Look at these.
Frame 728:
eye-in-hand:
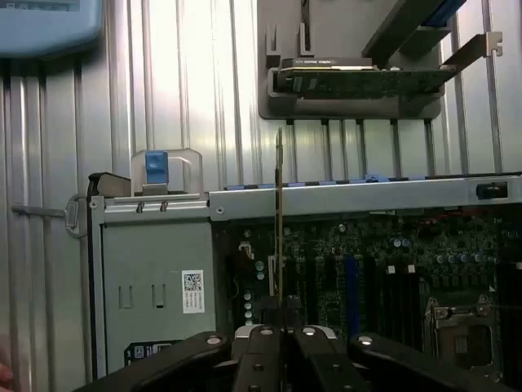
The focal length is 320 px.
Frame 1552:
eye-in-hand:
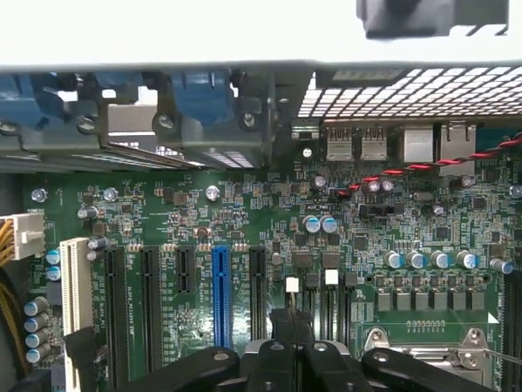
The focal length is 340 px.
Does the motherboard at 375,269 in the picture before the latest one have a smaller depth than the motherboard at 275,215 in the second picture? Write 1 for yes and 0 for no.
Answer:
0
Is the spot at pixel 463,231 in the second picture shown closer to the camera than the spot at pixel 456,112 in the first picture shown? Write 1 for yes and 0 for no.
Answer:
1
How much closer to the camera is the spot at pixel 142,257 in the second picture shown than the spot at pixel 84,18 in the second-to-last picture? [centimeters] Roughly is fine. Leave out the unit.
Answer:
13
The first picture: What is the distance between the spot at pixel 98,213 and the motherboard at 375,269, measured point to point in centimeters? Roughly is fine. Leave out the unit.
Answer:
28
